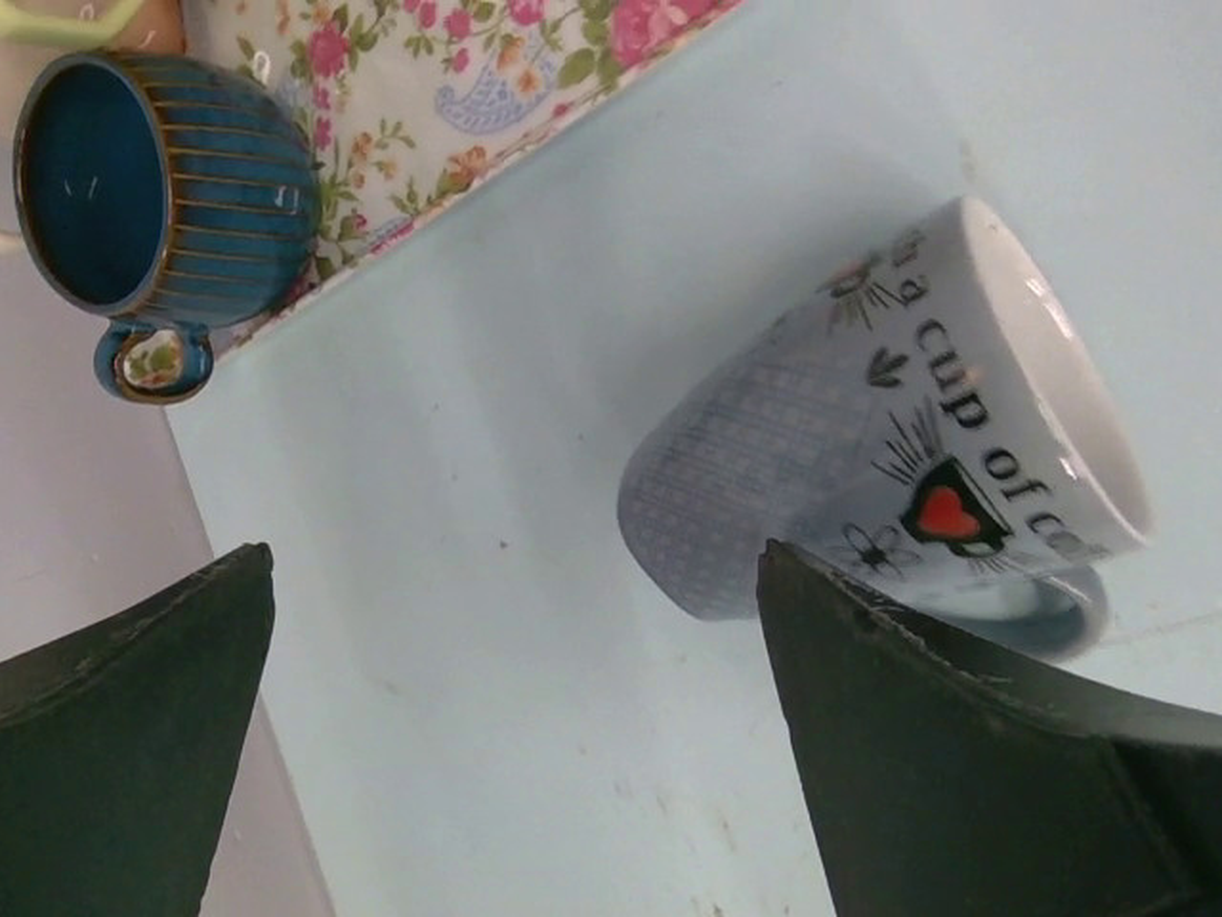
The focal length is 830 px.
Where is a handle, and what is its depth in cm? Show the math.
Pixel: (172, 373)
Endpoints: (96, 361), (212, 367)
Span in pixels = sqrt((212 - 96)^2 + (367 - 361)^2) = 116 px
Physical span: about 3.8 cm
Distance = focal length * physical span / span in pixels = 830 * 3.8 / 116 = 27.2 cm
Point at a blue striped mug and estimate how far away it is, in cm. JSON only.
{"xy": [167, 205], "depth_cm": 22.2}
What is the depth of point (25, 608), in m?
0.34
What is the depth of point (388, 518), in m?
0.29
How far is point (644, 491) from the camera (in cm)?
17.9
